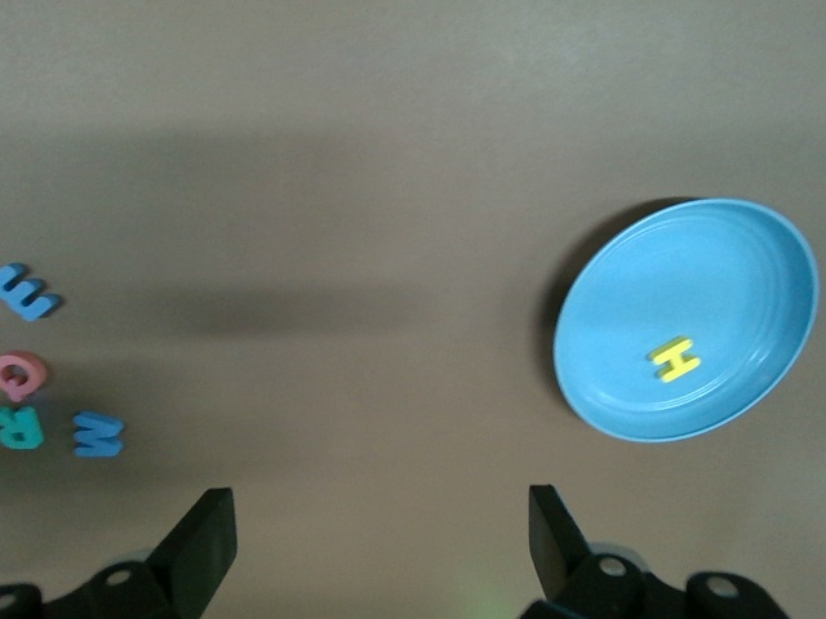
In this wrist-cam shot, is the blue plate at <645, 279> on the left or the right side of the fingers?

right

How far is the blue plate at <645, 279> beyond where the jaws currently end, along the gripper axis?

20.9 cm

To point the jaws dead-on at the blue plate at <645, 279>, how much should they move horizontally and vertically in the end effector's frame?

18.2 cm to the right, 6.0 cm up

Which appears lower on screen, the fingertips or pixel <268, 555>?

pixel <268, 555>

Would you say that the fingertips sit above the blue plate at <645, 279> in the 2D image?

no

